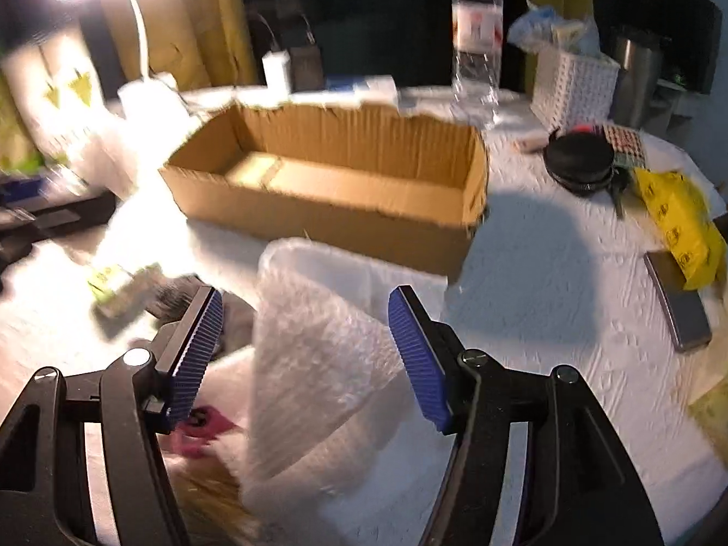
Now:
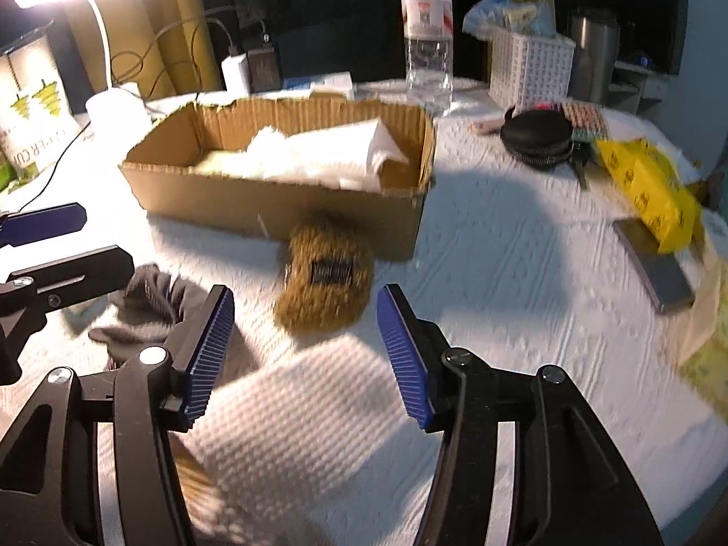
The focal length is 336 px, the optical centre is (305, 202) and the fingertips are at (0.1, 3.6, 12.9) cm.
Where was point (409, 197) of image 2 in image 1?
[464, 227]
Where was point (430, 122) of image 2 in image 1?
[482, 144]
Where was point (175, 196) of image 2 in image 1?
[218, 205]
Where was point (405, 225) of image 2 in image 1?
[453, 250]
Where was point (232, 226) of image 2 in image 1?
[275, 236]
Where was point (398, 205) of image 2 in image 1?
[450, 234]
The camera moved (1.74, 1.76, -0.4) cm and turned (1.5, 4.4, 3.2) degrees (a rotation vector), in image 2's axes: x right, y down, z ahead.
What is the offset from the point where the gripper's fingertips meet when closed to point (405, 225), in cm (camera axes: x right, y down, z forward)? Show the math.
In image 1: (453, 250)
Lens distortion: too large to triangulate
Estimated depth: about 19.9 cm
Right of the camera: about 6.1 cm
Down from the camera: about 1.4 cm
Offset = (right, down, depth) - fingertips = (6.1, 1.4, 19.9) - (0.1, 3.6, 12.9) = (6.0, -2.2, 7.0) cm
Between the fingers? no
